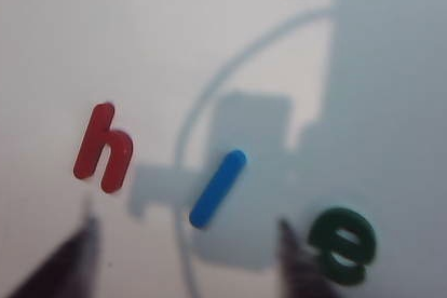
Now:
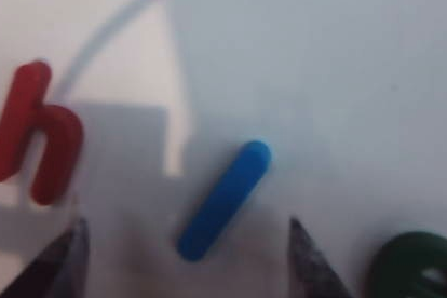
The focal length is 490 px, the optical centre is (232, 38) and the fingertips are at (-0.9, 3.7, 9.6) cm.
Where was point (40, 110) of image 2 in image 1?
[108, 132]
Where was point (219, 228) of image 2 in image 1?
[214, 208]
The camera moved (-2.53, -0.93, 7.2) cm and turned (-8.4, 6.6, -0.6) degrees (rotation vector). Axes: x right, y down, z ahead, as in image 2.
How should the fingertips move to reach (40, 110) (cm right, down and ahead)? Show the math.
In image 1: (108, 132)
Lens distortion: small
With the camera's turn undone = (108, 132) rotated by (8.4, -6.6, 0.6) degrees = (48, 59)
Disparity in y = 59 - 110 = -51 px
Pixels from centre = 59 - 38 = 21 px
Depth = (focal length * move down - pixels from centre * move ahead) / disparity = (490 * (-0.93) - 21 * 7.2) / (-51) = (-455.7 - 151.2) / (-51) = -606.9 / (-51) = 11.9 cm
Right of the camera = (x - centre x) * depth / focal length = (40 - 232) * 11.9 / 490 = -4.7 cm
Down from the camera = (y - centre y) * depth / focal length = (110 - 38) * 11.9 / 490 = 1.7 cm
From the fingertips = (right, down, depth) - fingertips = (-4.7, 1.7, 11.9) - (-0.9, 3.7, 9.6) = (-3.8, -2.0, 2.3) cm
Between the fingers? no
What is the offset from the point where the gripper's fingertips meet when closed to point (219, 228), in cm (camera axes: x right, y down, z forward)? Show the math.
In image 1: (214, 208)
Lens distortion: small
With the camera's turn undone = (214, 208) rotated by (8.4, -6.6, 0.6) degrees = (157, 132)
Disparity in y = 132 - 228 = -96 px
Pixels from centre = 132 - 38 = 94 px
Depth = (focal length * move down - pixels from centre * move ahead) / disparity = (490 * (-0.93) - 94 * 7.2) / (-96) = (-455.7 - 676.8) / (-96) = -1132.5 / (-96) = 11.8 cm
Right of the camera = (x - centre x) * depth / focal length = (219 - 232) * 11.8 / 490 = -0.3 cm
Down from the camera = (y - centre y) * depth / focal length = (228 - 38) * 11.8 / 490 = 4.6 cm
From the fingertips = (right, down, depth) - fingertips = (-0.3, 4.6, 11.8) - (-0.9, 3.7, 9.6) = (0.6, 0.9, 2.2) cm
Between the fingers? no
